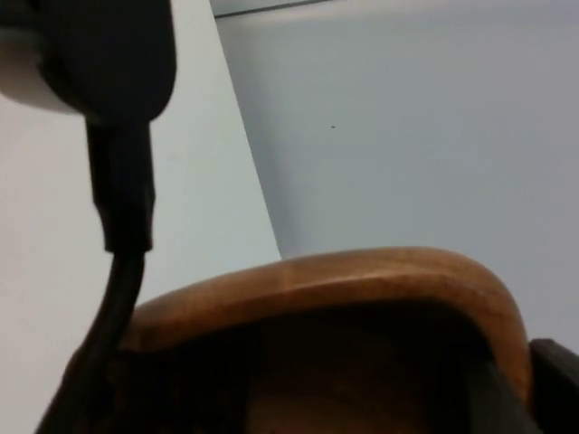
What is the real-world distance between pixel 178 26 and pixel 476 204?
299 mm

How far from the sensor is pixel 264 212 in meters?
0.569

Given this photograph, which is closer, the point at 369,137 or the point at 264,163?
the point at 369,137

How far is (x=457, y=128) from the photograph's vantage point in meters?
0.468

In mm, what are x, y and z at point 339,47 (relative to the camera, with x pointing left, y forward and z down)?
(-44, 472, -158)

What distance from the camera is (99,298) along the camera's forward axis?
14.84 inches

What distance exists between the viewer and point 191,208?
462 millimetres

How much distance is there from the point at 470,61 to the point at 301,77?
0.148m

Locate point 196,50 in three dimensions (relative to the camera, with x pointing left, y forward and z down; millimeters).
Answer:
(76, 462, -152)

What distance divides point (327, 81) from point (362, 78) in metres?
0.033

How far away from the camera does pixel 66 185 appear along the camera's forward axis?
0.350 m

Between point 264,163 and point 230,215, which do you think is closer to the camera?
point 230,215

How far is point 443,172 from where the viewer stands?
496mm

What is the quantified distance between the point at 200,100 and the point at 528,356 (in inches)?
15.82

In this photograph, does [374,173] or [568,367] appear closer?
[568,367]

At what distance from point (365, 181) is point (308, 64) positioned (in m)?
0.123

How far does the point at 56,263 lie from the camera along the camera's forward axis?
0.345 m

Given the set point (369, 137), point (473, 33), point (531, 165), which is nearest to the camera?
point (473, 33)

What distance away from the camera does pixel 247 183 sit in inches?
21.17

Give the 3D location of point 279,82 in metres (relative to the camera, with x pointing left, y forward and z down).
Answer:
(0.009, 0.516, -0.140)

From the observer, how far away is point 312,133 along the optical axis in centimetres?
53.1

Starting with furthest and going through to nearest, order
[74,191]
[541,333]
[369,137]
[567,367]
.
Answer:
[541,333]
[369,137]
[74,191]
[567,367]

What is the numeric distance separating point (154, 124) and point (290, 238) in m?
0.245
